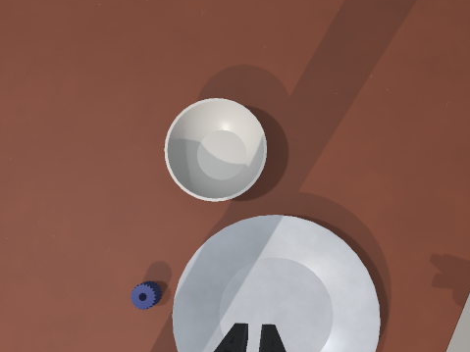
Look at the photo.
1. Is the gripper going to be short of the gear located at (145, 295) even after moving 10 centimetres in the direction it points?
yes
2. Is the gripper going to be short of the bowl located at (215, 149) even after moving 20 centimetres in the direction it points?
yes
3. Is the gripper going to be short of the plate located at (287, 294) even after moving 10 centimetres in the direction it points?
yes
4. Is the gripper going to be short of the surface at (208, 262) even after moving 30 centimetres in the direction it points?
no
5. Is the gripper going to be short of the surface at (438, 305) even after moving 29 centimetres in the direction it points?
no
